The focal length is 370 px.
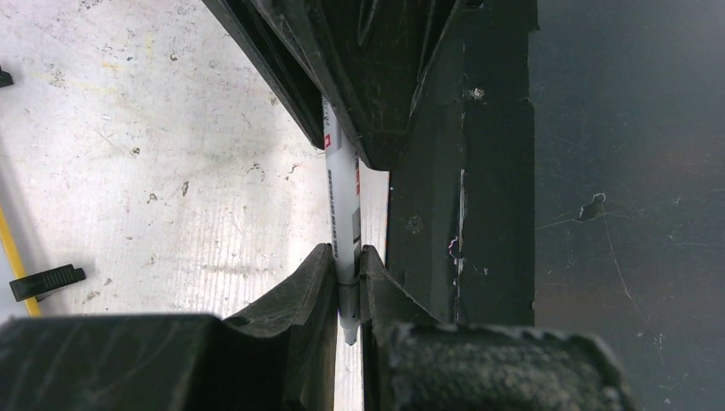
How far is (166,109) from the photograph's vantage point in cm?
27.9

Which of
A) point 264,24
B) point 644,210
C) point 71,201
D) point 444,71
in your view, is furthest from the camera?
point 644,210

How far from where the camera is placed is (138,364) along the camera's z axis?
1.25 inches

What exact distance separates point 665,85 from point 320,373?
460 mm

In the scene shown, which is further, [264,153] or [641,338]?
[641,338]

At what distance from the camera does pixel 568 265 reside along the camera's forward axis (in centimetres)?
33.0

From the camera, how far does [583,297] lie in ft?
1.080

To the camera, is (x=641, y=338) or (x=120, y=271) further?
(x=641, y=338)

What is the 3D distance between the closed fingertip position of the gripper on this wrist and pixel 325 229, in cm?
14.5

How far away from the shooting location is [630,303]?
338 mm

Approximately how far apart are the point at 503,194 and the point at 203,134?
25.4cm

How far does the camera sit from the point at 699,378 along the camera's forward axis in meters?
0.343

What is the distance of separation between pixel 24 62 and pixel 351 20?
1.016 feet

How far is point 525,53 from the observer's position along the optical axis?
343 millimetres

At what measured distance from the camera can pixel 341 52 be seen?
8.1cm

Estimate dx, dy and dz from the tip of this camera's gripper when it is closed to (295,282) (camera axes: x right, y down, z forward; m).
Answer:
(-0.012, 0.003, -0.050)

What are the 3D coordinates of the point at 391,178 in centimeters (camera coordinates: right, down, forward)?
(2.6, -2.6, 30.7)

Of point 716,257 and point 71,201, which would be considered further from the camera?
point 716,257

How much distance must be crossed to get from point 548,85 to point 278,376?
37.5cm

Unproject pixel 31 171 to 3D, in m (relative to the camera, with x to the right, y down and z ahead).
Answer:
(-0.232, -0.027, 0.258)

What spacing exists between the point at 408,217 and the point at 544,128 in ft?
0.515

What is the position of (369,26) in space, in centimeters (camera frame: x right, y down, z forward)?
(0.2, -4.1, 8.3)

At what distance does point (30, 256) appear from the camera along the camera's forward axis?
252 millimetres

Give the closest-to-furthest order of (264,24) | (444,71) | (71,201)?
(264,24), (71,201), (444,71)

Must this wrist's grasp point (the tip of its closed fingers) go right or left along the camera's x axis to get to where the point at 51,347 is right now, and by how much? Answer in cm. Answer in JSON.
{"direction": "left", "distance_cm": 2.3}

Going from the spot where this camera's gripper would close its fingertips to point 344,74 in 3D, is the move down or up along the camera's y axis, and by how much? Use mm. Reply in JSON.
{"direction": "up", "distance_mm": 47}

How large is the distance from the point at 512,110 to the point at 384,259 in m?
0.180
